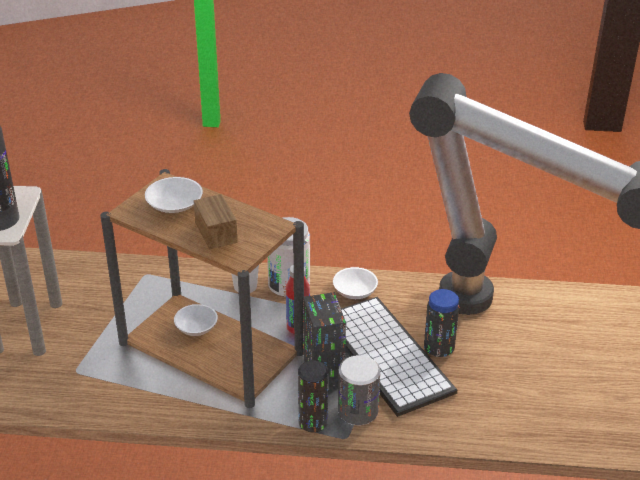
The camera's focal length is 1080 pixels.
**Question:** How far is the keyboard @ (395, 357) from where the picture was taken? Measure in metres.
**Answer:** 2.07 metres

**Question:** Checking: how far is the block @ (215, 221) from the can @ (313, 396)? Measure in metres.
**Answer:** 0.35 metres

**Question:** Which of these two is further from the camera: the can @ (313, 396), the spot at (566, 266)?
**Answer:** The spot at (566, 266)

